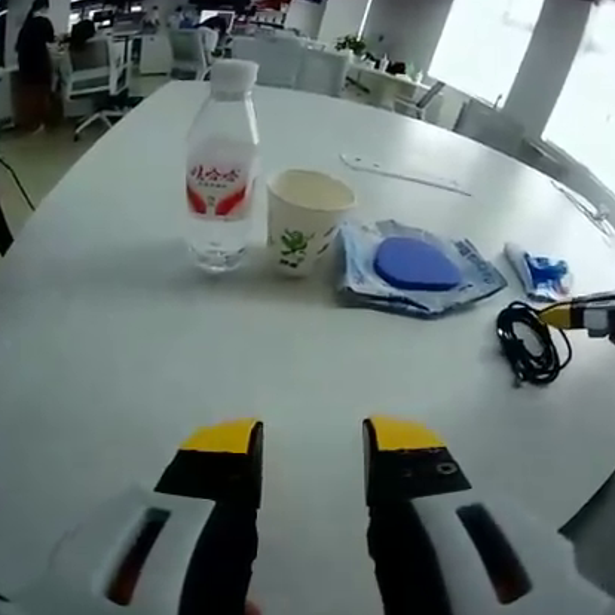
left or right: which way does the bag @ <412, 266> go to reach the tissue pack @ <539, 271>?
Right.
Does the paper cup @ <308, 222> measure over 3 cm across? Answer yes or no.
Yes.
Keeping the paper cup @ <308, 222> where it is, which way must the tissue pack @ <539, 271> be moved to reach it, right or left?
Left.
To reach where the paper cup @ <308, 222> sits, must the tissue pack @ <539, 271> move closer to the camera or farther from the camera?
Closer.
